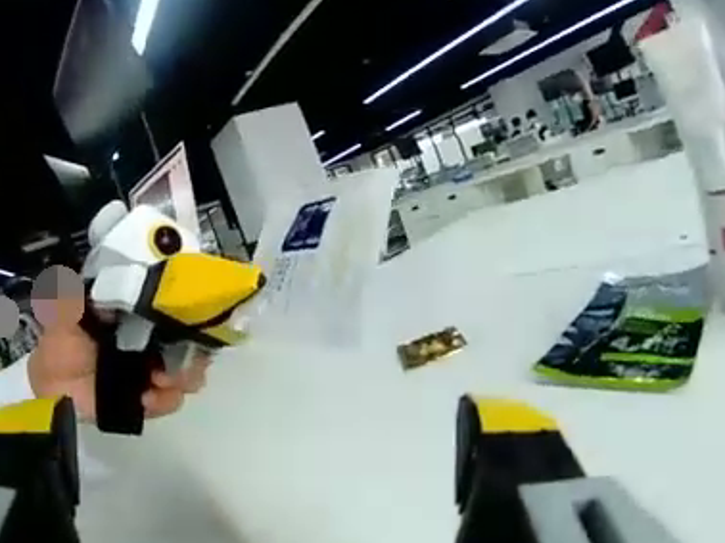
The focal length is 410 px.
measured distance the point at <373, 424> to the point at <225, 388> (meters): 0.242
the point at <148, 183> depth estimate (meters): 0.917
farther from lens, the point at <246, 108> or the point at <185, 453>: point at <246, 108>
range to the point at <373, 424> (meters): 0.288
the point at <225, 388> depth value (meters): 0.456
